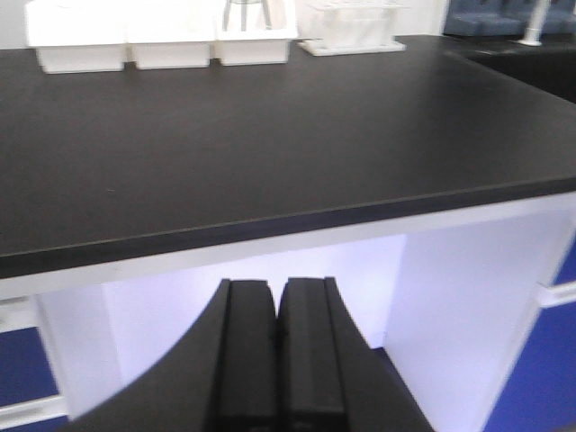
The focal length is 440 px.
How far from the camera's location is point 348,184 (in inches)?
18.79

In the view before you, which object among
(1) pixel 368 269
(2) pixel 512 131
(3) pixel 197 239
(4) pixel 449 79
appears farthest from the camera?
(1) pixel 368 269

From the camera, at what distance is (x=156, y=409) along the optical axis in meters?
0.069

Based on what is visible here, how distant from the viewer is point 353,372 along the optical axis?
83 millimetres

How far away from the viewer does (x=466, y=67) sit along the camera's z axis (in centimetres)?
89.4

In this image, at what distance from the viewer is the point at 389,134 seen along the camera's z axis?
23.35 inches

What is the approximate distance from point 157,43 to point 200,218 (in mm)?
501

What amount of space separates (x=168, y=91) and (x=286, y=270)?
0.473 metres

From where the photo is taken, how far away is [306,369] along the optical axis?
0.084m

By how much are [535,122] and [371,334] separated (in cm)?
74.6

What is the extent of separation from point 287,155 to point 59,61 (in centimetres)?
49.9

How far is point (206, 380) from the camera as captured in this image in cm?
7.7

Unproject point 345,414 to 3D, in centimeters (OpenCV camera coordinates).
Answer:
(1.1, 3.5, 7.2)

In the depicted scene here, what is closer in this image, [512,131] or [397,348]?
[512,131]

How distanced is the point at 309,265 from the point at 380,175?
21.34 inches

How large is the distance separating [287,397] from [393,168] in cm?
45.5

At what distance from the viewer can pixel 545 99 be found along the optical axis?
2.399 feet

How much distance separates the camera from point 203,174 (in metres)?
0.489

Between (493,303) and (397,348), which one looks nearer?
(493,303)

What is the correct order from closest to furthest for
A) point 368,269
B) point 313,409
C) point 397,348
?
point 313,409, point 368,269, point 397,348

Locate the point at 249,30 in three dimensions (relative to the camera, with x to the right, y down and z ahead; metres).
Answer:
(-0.052, -0.326, 0.878)

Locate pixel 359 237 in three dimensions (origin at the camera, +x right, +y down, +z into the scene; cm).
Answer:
(8.7, 4.3, 46.2)

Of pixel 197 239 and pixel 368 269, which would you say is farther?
pixel 368 269
